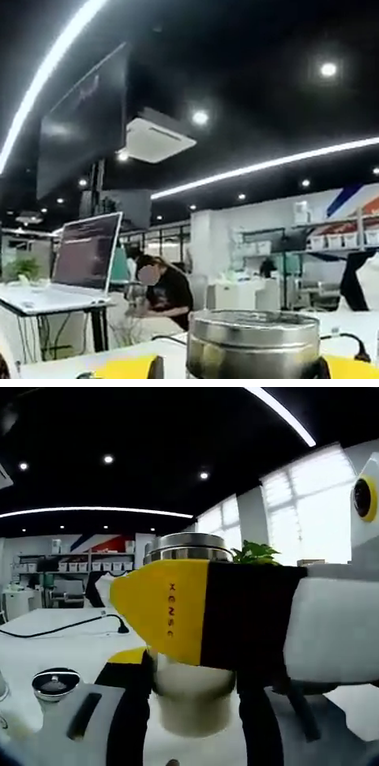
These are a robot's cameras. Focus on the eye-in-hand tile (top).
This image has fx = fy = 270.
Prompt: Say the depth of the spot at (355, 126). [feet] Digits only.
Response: 11.4

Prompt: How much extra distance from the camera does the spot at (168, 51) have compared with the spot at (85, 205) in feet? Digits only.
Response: 1.3

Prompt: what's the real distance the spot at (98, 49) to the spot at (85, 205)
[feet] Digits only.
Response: 5.1

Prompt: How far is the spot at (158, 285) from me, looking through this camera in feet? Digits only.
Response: 7.2

